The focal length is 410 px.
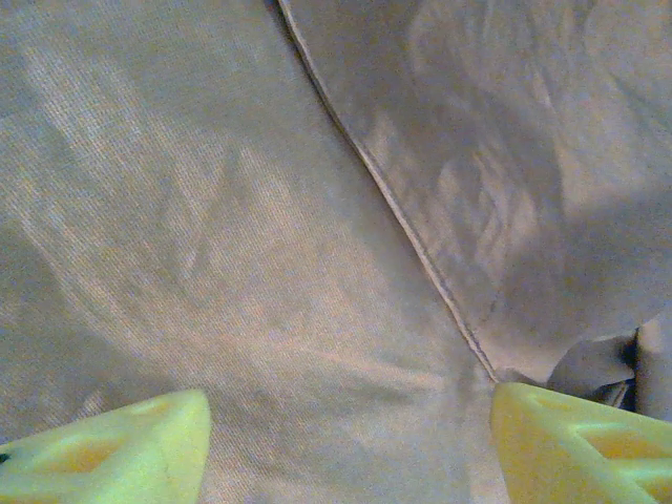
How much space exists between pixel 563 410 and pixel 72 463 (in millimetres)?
87

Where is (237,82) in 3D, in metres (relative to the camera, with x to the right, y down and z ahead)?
(-0.029, -0.048, 0.116)

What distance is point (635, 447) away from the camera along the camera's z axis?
68 millimetres

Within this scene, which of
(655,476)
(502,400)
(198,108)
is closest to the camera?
(655,476)

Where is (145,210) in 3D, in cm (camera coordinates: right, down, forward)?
(-5.1, -1.1, 10.7)

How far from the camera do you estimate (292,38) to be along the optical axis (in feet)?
0.410

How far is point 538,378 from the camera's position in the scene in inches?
8.38

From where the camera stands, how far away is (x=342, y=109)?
0.136m

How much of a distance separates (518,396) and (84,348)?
10.5 cm

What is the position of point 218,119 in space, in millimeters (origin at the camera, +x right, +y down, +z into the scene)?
(-34, -37, 113)

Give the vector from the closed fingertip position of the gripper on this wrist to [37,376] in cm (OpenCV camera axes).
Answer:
(-7.7, -0.4, 0.9)

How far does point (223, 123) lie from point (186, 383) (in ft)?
0.247

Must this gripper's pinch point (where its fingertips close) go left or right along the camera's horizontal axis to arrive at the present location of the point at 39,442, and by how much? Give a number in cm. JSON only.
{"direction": "left", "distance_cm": 5.1}

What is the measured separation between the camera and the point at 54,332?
0.337 ft

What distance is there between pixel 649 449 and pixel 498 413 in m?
0.029

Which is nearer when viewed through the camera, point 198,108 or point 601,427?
point 601,427

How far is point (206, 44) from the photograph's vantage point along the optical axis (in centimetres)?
11.0

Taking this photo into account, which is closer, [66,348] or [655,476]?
[655,476]

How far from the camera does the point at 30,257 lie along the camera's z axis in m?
0.096

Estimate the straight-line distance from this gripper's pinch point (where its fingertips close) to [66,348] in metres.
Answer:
0.074

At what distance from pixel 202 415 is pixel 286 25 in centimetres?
11.1

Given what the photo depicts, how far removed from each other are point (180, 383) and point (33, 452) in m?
0.054

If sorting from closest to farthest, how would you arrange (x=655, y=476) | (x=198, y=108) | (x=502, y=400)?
(x=655, y=476)
(x=502, y=400)
(x=198, y=108)

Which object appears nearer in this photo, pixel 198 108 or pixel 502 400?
pixel 502 400

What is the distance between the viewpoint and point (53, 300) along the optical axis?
0.101 meters

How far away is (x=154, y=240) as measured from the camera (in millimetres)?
109
